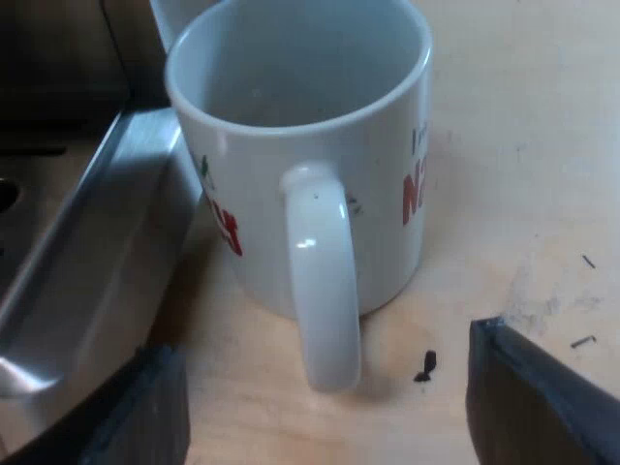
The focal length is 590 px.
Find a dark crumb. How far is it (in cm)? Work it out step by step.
Position in the image: (428, 366)
Edges: (420, 382), (434, 351)
Size in pixels = √((434 - 420)² + (382 - 351)²) = 34 px
Actual size ≈ 1.3 cm
Distance from the camera = focal length × actual size / size in pixels = 590 × 1.3 / 34 = 22.6 cm
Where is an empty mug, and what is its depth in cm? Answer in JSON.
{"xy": [291, 116], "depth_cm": 23.9}
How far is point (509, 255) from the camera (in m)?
0.24
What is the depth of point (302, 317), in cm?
16.1
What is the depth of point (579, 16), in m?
0.35
